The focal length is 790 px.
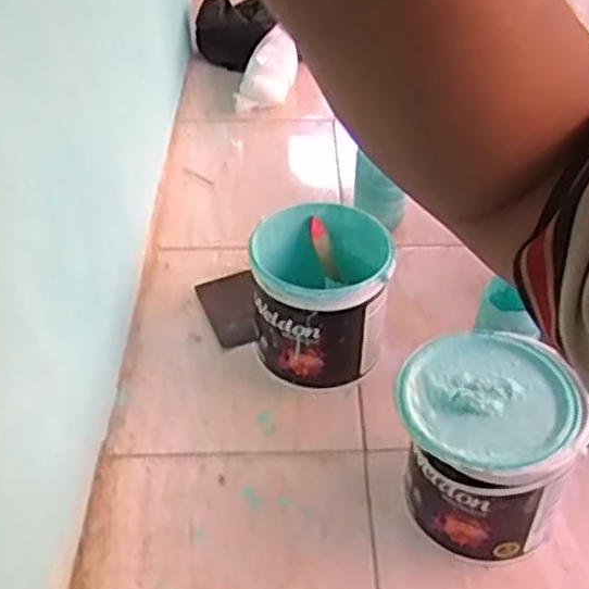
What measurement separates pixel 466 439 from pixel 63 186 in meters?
0.452

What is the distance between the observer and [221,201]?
1.335m

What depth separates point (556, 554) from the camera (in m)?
0.831

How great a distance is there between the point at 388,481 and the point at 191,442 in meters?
0.237

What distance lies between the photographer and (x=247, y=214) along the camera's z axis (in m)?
1.321

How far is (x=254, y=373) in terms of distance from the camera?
3.268ft

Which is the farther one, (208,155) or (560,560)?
(208,155)

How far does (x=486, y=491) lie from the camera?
0.731 metres

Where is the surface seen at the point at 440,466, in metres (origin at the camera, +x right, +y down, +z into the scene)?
(0.138, 0.163, 0.742)

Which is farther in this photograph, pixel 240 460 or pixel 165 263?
pixel 165 263

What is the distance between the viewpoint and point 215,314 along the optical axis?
3.485 ft

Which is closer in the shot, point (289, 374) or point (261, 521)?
point (261, 521)

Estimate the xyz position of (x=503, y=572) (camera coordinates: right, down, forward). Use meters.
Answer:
(0.213, 0.283, 0.800)

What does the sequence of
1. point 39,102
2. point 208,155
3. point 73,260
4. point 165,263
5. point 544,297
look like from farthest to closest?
point 208,155 > point 165,263 > point 73,260 > point 39,102 > point 544,297

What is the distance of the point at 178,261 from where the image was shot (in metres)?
1.174

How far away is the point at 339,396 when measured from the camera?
3.199 feet

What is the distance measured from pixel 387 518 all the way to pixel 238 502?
6.53 inches

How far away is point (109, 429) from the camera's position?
37.36 inches

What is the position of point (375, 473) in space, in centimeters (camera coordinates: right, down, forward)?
(9.2, 20.3, 89.3)

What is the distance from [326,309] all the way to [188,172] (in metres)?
0.544

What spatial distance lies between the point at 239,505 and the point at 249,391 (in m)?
0.153

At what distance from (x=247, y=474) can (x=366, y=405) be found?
6.65 inches

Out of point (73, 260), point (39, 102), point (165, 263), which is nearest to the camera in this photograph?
point (39, 102)
